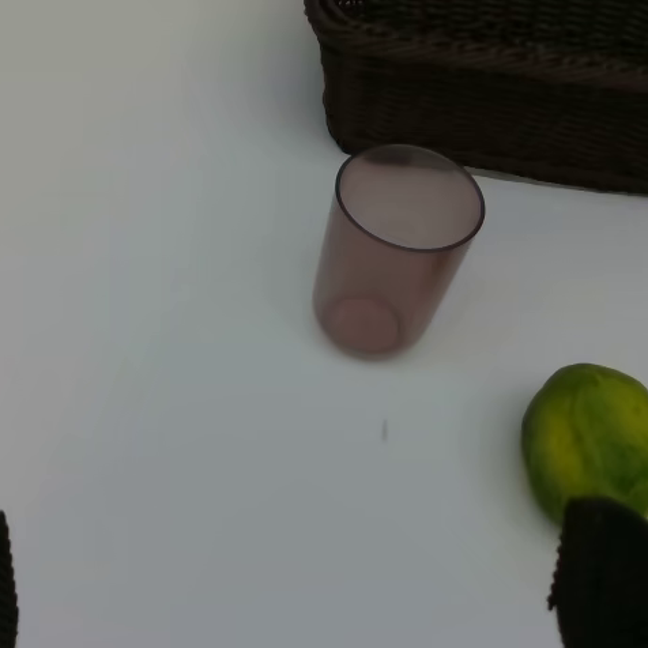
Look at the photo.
larger camera distance the dark brown basket at pixel (561,89) or the green fruit at pixel (594,429):
The dark brown basket
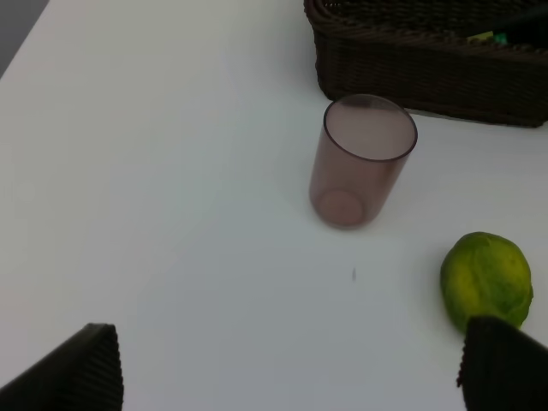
larger camera distance the dark brown basket at pixel (396,50) or the green fruit at pixel (485,271):
The dark brown basket
